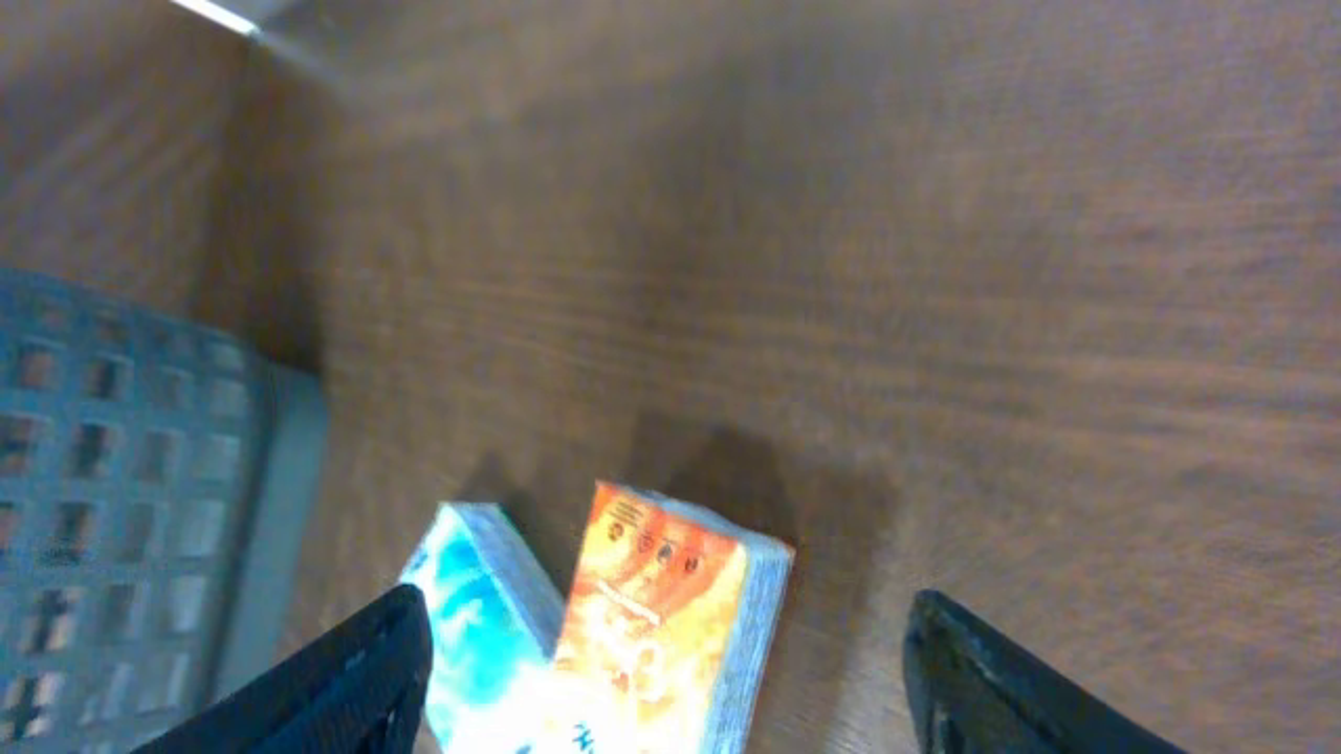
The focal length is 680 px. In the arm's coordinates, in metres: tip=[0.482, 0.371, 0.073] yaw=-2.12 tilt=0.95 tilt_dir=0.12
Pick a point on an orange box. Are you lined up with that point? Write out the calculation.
Orange box: pixel (661, 616)
Going straight down, the gripper lands at: (895, 599)
Error right in the image: about -0.045 m
Error up in the image: about -0.004 m
Image right, in the arm's axes = (cos(yaw), sin(yaw)) = (cos(-2.12), sin(-2.12)) = (-0.522, -0.853)
Image up, in the arm's axes = (-sin(yaw), cos(yaw)) = (0.853, -0.522)
Move = error right * image right + error up * image up = -0.045 * (-0.522, -0.853) + (-0.004) * (0.853, -0.522) = (0.020, 0.040) m
Target = tip + move = (0.482, 0.371) + (0.020, 0.040) = (0.502, 0.411) m
Distance to move = sqrt(0.020^2 + 0.040^2) = 0.045 m
Lined up (within 0.02 m)? 0.045 >= 0.02, so no
